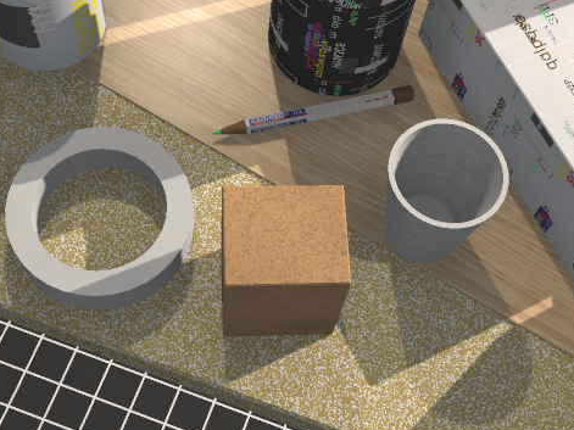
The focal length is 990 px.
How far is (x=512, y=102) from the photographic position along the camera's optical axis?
22.60 inches

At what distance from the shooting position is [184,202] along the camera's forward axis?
57.0cm

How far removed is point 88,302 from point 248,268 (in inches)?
4.53

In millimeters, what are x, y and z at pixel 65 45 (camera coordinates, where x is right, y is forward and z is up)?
(-134, 599, 102)

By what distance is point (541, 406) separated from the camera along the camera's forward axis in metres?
0.56

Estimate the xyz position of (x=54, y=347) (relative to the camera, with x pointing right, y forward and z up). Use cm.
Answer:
(-27.3, 116.7, -15.6)

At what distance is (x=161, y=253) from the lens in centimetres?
55.6

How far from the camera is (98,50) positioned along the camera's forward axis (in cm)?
63.3

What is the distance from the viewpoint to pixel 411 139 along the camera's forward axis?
541 mm

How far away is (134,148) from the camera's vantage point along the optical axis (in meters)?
0.58

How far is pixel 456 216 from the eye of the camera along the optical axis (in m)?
0.59

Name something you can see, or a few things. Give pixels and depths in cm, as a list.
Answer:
- box (563, 105): 55.8 cm
